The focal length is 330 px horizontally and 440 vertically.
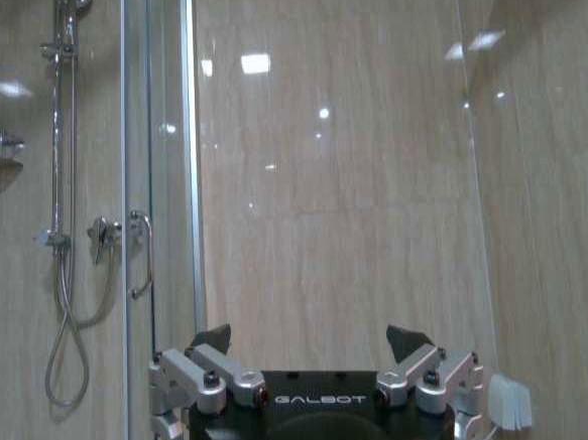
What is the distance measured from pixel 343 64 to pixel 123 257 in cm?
99.8

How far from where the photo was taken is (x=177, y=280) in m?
1.215

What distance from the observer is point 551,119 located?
3.130 ft

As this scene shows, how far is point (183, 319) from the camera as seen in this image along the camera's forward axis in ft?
4.014

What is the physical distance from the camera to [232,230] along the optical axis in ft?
4.181

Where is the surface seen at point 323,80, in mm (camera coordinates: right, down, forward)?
(121, -429, 1342)

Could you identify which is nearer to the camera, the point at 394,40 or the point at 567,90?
the point at 567,90

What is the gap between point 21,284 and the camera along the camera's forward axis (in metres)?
1.219

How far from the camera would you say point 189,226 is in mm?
1245

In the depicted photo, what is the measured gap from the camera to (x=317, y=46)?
53.13 inches

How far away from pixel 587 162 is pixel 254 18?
1.162 m

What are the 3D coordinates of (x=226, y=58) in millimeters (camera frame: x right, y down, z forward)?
(-271, -490, 1330)

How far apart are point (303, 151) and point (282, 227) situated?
0.793 ft

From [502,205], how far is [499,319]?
12.77 inches

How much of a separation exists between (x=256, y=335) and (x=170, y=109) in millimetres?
692

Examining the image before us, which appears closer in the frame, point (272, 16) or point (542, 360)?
point (542, 360)

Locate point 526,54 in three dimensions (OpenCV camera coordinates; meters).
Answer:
(0.733, -0.390, 1.034)

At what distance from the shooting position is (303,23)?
135.4cm

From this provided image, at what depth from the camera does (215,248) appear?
126.4 centimetres

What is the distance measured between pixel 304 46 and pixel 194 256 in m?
0.768
